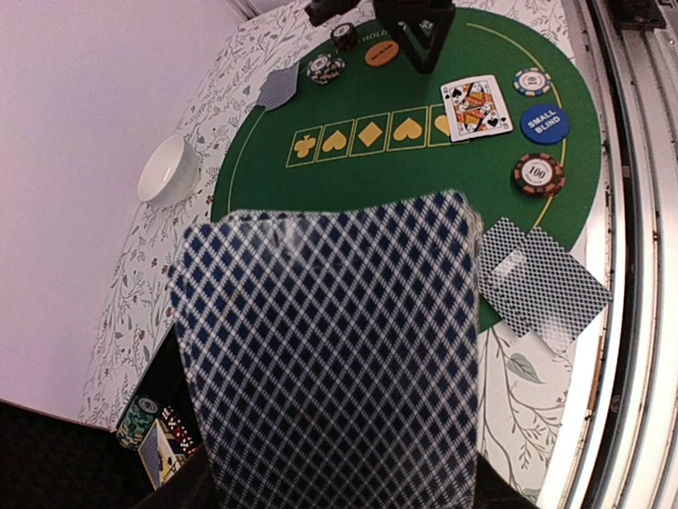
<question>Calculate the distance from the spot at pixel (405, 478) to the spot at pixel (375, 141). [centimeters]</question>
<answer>35.8 centimeters</answer>
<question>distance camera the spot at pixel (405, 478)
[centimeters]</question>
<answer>6.0 centimeters</answer>
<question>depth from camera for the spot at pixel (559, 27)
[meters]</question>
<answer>0.310 meters</answer>
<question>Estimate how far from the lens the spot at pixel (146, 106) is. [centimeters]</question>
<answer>61.0 centimeters</answer>
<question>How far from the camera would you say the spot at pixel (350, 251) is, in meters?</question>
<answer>0.067 meters</answer>
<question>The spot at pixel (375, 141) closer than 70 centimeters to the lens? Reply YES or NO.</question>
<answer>YES</answer>
